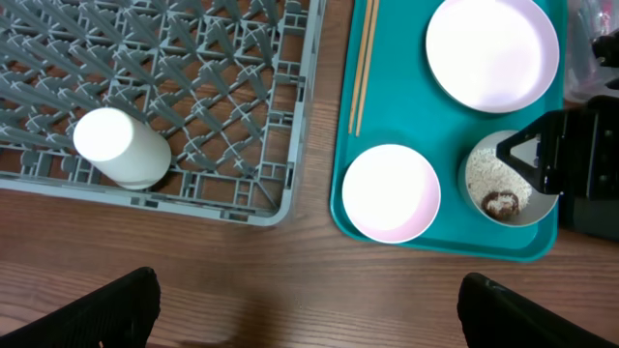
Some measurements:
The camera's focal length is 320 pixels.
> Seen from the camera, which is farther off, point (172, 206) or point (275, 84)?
point (275, 84)
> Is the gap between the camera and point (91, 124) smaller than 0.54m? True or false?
true
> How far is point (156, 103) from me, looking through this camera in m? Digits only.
0.343
